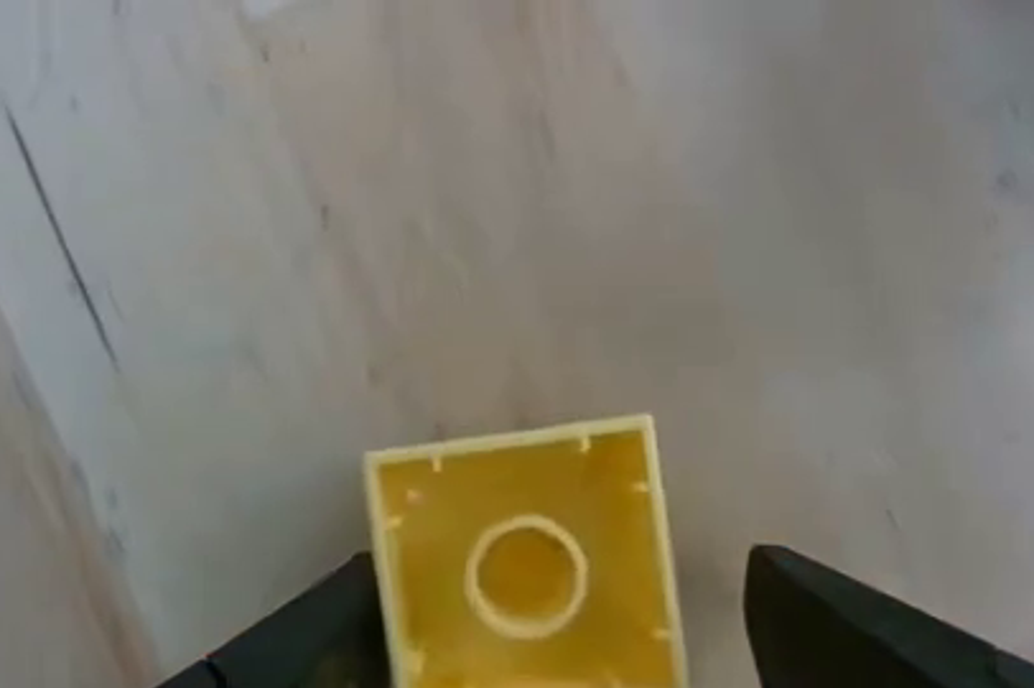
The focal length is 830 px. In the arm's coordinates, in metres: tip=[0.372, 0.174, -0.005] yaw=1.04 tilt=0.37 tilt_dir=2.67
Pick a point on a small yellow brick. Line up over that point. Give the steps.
Small yellow brick: pixel (518, 518)
Where the gripper would land: (593, 599)
Offset right in the picture ≈ -0.009 m
Offset up in the picture ≈ 0.012 m
Picture right, in the arm's axes = (cos(yaw), sin(yaw)) = (cos(1.04), sin(1.04)) = (0.506, 0.862)
Picture up, in the arm's axes = (-sin(yaw), cos(yaw)) = (-0.862, 0.506)
Move = offset right * picture right + offset up * picture up = -0.009 * (0.506, 0.862) + 0.012 * (-0.862, 0.506) = (-0.015, -0.002) m
New position = tip + move = (0.372, 0.174) + (-0.015, -0.002) = (0.357, 0.172) m
Distance to move = sqrt((-0.015)^2 + (-0.002)^2) = 0.015 m
Lined up to begin with (within 0.02 m)? 0.015 < 0.02, so yes
